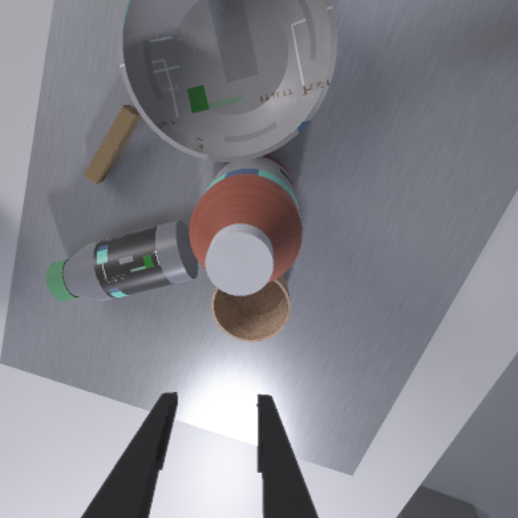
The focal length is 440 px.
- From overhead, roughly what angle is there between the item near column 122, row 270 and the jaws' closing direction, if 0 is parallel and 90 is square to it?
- 16°
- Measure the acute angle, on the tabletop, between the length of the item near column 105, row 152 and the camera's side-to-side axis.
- 54°
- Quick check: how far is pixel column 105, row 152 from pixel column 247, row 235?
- 6.3 inches
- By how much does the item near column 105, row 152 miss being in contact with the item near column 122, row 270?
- 1.5 inches
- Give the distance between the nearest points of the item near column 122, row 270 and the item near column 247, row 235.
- 1.0 inches
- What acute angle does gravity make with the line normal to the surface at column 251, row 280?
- 0°
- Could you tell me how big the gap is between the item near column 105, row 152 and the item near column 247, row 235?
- 2.6 inches
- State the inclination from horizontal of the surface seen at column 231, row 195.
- 58°
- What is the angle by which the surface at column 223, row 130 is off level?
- 39°
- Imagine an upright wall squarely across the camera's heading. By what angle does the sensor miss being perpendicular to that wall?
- 22°
